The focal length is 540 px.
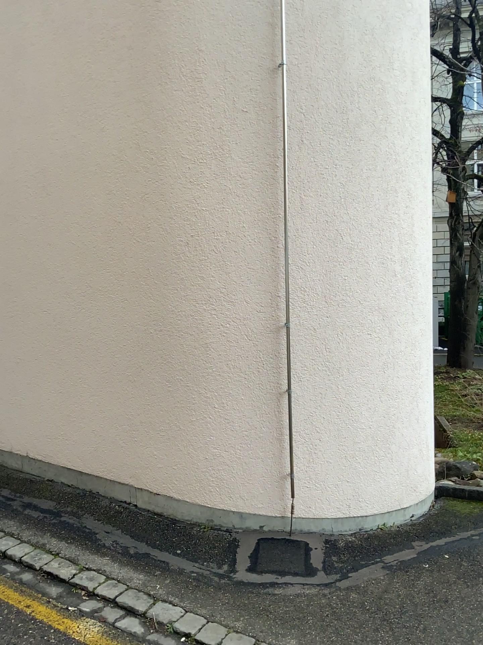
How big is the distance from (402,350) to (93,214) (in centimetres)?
227

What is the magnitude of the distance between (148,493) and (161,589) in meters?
0.84

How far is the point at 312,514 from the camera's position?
3342mm

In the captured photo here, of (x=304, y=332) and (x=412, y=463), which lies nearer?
(x=304, y=332)

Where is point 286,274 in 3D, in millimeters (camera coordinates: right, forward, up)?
(275, 3176, 242)

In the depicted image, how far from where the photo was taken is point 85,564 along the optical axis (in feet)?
9.80

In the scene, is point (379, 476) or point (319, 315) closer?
point (319, 315)

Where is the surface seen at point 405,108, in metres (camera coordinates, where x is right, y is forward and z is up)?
(1.10, 3.57, 1.38)

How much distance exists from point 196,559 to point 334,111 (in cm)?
274

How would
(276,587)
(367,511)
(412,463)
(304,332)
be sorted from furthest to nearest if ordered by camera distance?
(412,463)
(367,511)
(304,332)
(276,587)

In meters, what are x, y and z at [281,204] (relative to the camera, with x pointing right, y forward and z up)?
(0.24, 3.16, 0.66)

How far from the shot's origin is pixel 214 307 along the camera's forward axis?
3254 mm

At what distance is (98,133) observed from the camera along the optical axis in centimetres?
349

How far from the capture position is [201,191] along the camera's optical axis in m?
3.22

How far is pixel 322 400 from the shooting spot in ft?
10.8

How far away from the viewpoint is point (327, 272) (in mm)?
3258

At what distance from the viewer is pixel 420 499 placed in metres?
3.77

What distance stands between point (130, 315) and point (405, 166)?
2.07m

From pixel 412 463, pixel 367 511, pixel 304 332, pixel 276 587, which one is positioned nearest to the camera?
pixel 276 587

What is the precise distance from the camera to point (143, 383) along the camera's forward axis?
11.4 ft

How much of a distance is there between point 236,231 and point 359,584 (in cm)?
205

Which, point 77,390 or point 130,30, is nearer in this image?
point 130,30

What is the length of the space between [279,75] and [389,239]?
1.23m
